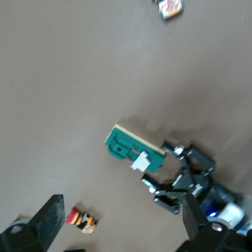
how far is the hand from the switch at (129,150) at the finger tips
A. 22.1cm
B. 13.8cm
A

